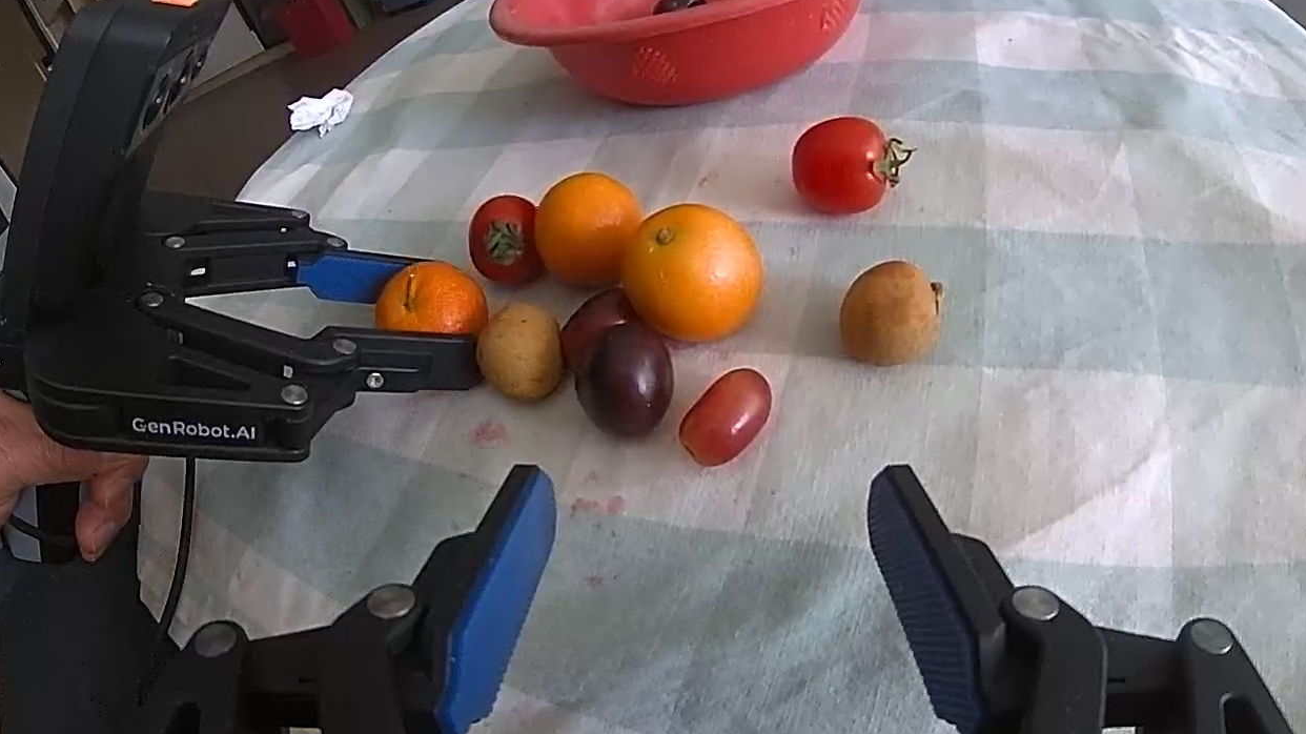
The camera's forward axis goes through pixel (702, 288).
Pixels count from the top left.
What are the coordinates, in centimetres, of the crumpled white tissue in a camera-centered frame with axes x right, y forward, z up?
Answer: (-26.7, 37.4, 14.2)
